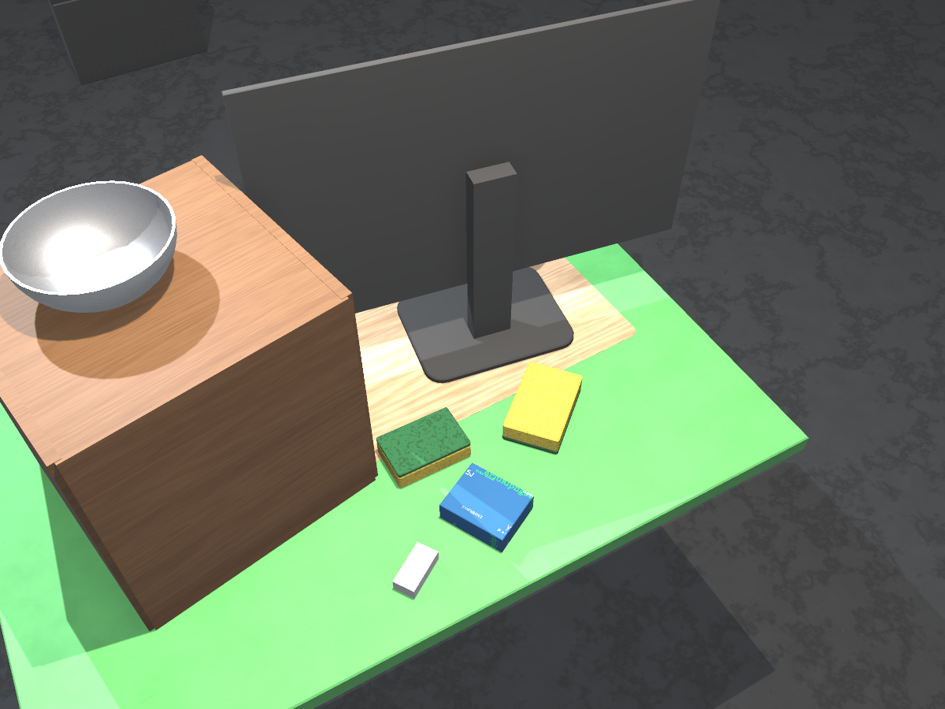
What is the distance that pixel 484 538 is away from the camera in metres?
1.068

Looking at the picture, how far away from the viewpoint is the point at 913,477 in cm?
220.6

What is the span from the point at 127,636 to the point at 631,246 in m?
2.046

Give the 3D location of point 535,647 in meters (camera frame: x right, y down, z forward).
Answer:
(0.134, 0.618, 1.928)

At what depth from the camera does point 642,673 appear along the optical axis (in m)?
1.891

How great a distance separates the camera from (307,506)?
1.064 meters

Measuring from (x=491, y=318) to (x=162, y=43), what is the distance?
264.7 cm

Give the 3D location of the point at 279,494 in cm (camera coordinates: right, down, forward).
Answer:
(-21.3, 15.4, 101.0)

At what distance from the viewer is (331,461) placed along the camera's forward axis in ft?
3.420

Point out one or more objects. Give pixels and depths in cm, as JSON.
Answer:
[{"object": "box", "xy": [487, 506], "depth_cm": 107.4}, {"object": "sponge", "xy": [424, 447], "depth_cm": 112.9}]

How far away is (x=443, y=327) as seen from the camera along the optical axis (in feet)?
4.229

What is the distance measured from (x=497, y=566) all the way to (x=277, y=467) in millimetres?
278

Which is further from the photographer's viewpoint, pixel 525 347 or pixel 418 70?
pixel 525 347

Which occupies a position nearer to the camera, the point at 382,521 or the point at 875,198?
the point at 382,521

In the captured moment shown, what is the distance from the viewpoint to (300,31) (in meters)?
3.567

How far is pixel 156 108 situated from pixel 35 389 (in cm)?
267.3

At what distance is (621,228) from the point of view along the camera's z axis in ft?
4.139

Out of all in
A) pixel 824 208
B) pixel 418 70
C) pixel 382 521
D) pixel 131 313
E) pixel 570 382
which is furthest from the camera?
pixel 824 208
